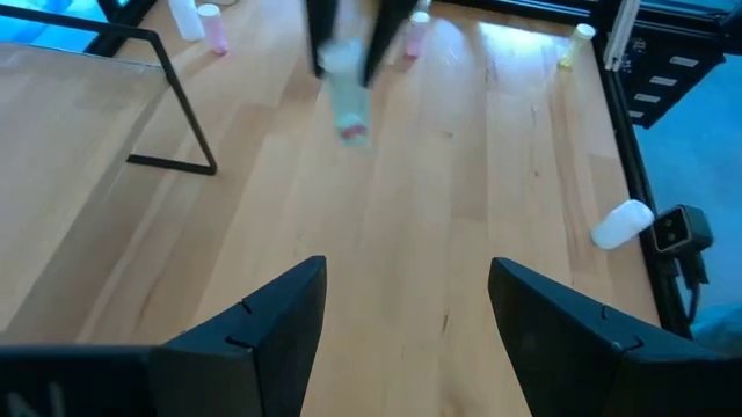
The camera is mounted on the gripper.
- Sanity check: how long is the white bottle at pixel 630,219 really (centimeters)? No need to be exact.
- It's about 7 cm long.
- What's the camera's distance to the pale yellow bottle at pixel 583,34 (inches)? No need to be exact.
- Roughly 22 in from the viewpoint.
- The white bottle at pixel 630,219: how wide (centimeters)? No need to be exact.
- 4 cm wide.
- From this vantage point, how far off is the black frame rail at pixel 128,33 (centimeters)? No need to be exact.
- It's roughly 28 cm from the lens.
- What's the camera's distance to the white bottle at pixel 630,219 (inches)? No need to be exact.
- Approximately 15 in.
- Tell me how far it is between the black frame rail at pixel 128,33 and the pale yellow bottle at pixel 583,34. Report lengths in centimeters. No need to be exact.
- I'd say 59 cm.
